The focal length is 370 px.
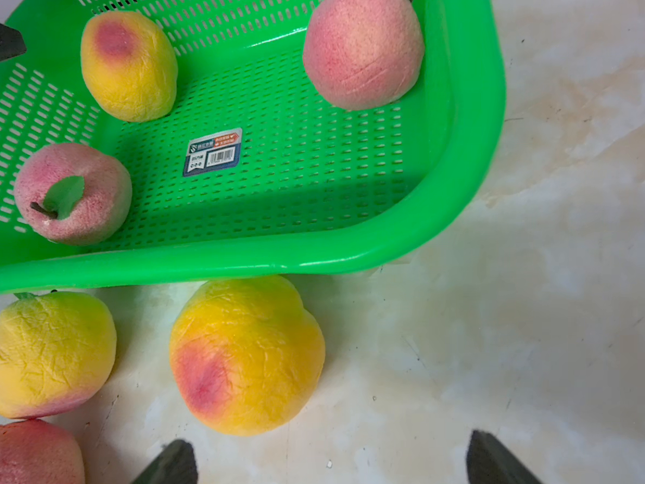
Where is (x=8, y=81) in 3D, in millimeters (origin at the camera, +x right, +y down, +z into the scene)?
(-263, -125, 314)

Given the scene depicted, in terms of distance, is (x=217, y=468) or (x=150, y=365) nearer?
(x=217, y=468)

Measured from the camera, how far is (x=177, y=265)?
0.16 m

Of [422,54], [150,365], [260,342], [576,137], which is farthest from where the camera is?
[150,365]

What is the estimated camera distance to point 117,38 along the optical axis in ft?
0.97

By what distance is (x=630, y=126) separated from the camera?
0.20 m

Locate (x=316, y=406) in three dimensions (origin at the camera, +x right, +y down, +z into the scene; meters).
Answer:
(-0.004, 0.089, 0.210)

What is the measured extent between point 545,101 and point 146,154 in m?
0.33

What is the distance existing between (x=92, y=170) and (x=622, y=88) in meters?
0.35

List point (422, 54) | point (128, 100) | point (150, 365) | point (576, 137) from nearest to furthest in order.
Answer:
1. point (576, 137)
2. point (422, 54)
3. point (150, 365)
4. point (128, 100)

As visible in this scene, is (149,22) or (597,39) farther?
(149,22)

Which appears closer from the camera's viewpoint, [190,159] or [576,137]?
[576,137]

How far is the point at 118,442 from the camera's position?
25.1 cm

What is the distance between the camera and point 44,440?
0.22 m

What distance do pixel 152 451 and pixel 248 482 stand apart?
7.5 centimetres

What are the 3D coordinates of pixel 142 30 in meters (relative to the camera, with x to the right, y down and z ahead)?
(-0.148, -0.162, 0.307)

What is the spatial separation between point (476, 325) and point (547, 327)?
3.3 centimetres

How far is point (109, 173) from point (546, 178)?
0.31m

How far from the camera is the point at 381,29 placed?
0.21 meters

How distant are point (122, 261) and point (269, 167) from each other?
0.14m

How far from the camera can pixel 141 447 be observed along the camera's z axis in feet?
0.80

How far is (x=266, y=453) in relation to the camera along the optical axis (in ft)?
0.69

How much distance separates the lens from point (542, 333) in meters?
0.18
